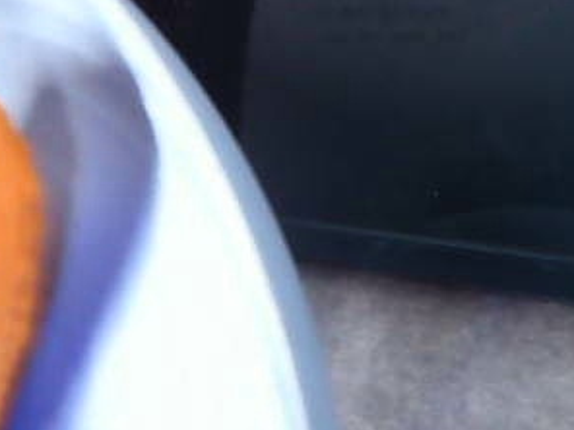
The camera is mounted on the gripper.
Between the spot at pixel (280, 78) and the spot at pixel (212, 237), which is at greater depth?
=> spot at pixel (280, 78)
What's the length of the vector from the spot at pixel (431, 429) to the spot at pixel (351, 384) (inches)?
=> 1.1
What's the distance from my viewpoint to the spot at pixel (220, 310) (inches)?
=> 5.1
